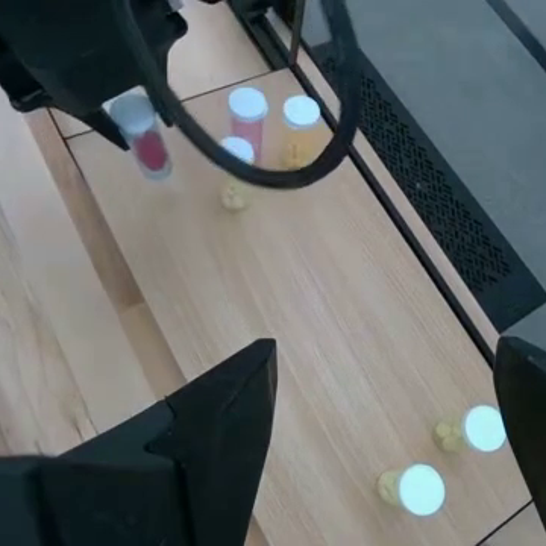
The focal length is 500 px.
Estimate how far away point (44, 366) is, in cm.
35.8
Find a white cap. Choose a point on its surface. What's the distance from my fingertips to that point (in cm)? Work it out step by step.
Where the fingertips would meet: at (393, 359), depth ≈ 10.9 cm
White cap: at (247, 99), depth ≈ 34.7 cm
Ahead = object depth - fingertip depth = 34.7 - 10.9 = 23.8 cm
Right of the fingertips ≈ -8.0 cm
Down from the fingertips ≈ -14.3 cm
Distance = √(ahead² + right² + down²) = √(23.8² + (-8.0)² + (-14.3)²) = 28.9 cm
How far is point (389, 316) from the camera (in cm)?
37.2
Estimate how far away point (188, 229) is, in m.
0.370
